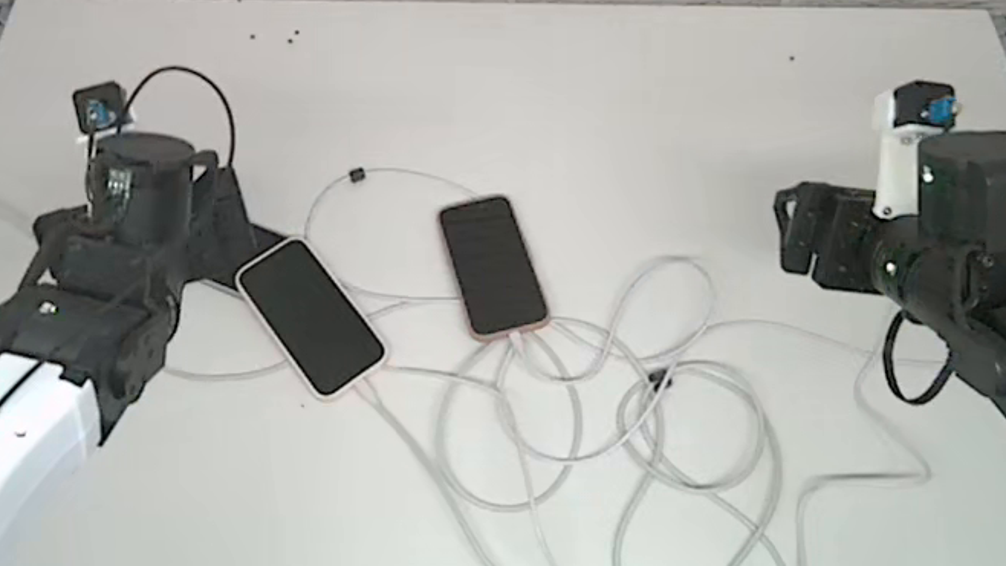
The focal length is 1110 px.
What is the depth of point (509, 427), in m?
0.91
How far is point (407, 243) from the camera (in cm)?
103.9
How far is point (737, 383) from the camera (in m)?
0.95
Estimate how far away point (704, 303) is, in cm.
96.5
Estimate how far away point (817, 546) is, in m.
0.89
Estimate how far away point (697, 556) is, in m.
0.86
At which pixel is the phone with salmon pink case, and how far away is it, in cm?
(499, 289), 99.1 cm
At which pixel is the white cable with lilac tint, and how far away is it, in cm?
(353, 173), 109.0 cm
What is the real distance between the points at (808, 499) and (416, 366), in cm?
33.8
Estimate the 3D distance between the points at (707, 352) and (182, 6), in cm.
68.6
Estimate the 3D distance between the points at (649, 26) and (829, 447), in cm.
50.5
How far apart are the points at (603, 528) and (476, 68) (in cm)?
51.5
